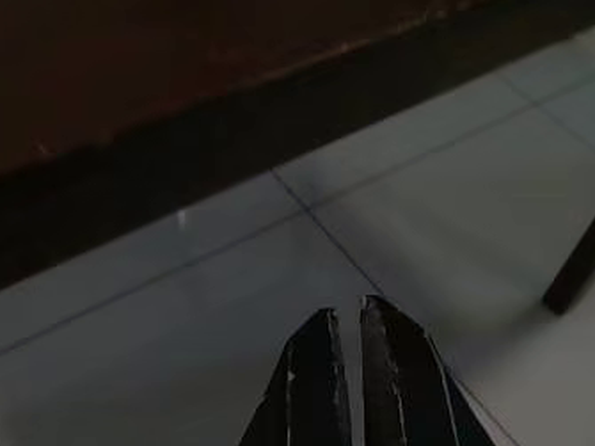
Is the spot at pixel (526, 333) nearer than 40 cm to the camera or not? no
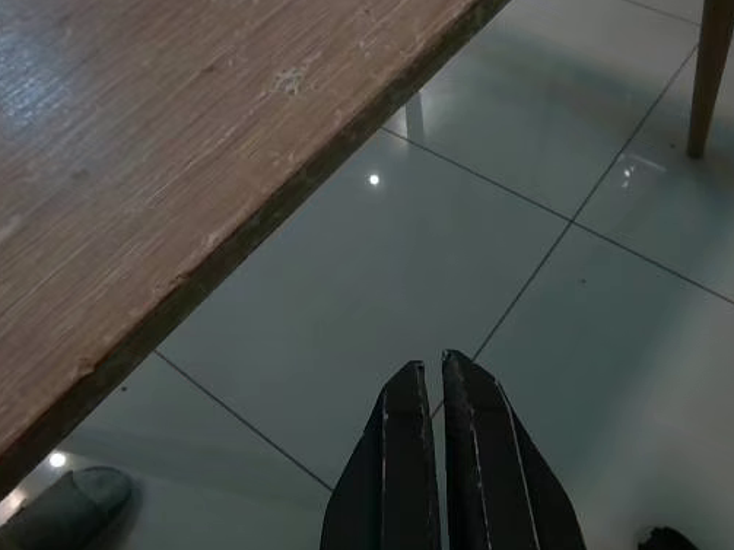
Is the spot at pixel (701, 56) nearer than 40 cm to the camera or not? no
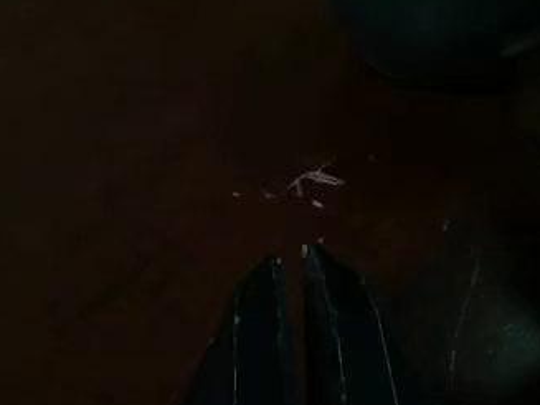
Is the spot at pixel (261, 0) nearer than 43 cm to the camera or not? yes
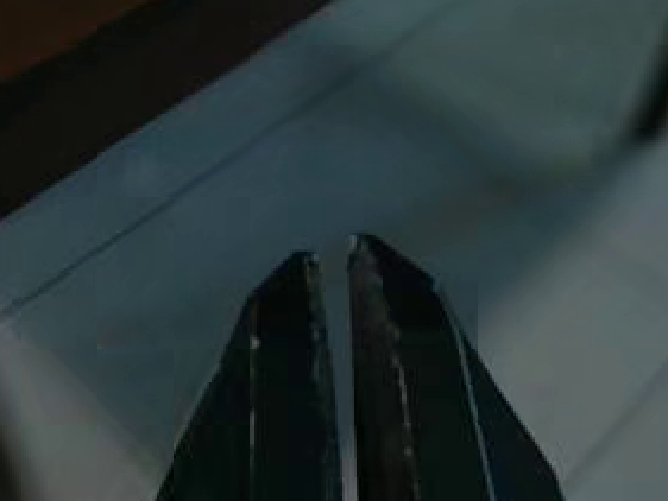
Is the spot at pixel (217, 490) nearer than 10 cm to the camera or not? yes
